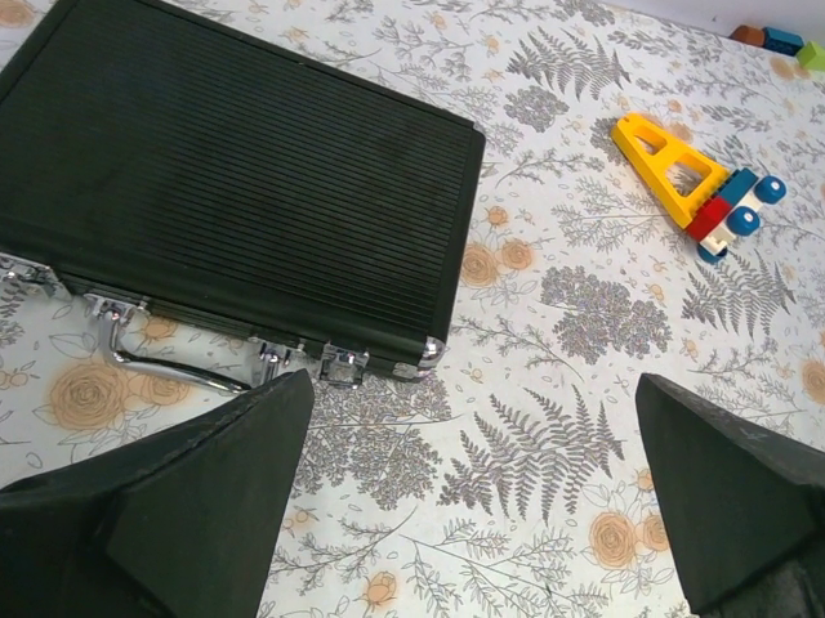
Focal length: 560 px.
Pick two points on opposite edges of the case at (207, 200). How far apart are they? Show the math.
Physical span ≈ 24.0 cm
Endpoints: (143, 370), (268, 44)
Apparent span = √((268 − 143)² + (370 − 44)²) = 349 px
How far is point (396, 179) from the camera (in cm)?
38.5
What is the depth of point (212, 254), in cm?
32.2
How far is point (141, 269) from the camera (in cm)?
30.8
